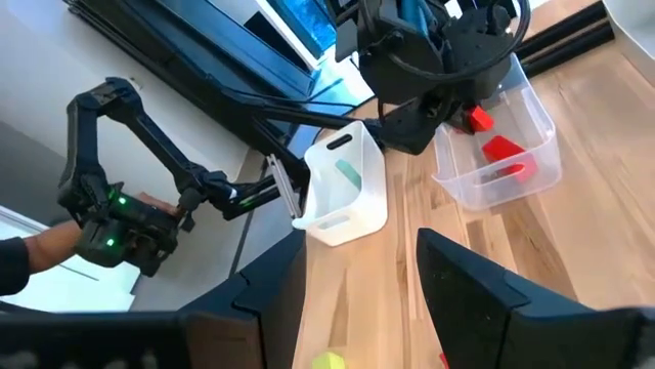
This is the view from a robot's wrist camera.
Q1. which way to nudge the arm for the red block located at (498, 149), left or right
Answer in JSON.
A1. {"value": "right"}

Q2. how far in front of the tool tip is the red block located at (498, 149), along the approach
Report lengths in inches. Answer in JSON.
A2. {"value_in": 13}

